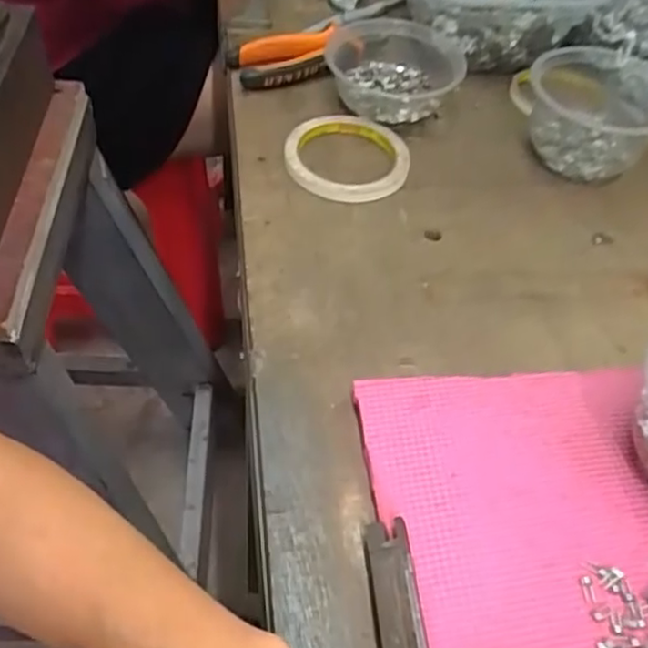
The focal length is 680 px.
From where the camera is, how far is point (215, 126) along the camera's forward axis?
0.897 m

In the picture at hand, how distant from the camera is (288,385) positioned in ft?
1.347

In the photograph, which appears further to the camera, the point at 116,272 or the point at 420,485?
the point at 116,272

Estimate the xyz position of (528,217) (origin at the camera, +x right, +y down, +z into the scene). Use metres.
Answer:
(0.156, -0.082, 0.533)

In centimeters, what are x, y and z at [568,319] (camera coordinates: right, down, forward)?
(16.4, -0.2, 46.6)

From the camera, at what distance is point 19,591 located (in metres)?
0.292

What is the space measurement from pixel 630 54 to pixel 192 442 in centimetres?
71.2

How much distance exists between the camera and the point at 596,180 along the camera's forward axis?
55.6 cm

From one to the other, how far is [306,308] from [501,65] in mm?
353

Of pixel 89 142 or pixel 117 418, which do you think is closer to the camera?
pixel 89 142

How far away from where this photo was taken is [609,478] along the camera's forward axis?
378 millimetres

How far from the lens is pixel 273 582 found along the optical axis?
33.6 cm

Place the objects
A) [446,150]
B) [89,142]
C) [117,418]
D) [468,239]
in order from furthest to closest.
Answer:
[117,418]
[89,142]
[446,150]
[468,239]

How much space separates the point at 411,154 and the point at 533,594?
35.0 centimetres

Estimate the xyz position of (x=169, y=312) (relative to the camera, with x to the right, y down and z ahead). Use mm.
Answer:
(-193, -14, 851)

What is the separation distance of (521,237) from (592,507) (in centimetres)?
22.3

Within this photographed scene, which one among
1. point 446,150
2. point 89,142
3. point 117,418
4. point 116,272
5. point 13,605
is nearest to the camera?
point 13,605

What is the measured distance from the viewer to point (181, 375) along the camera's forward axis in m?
1.001

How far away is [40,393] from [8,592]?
266 mm

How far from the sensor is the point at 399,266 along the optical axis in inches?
18.94

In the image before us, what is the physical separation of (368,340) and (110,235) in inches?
16.31

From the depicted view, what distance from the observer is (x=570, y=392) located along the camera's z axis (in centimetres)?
41.3

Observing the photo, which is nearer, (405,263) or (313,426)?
(313,426)
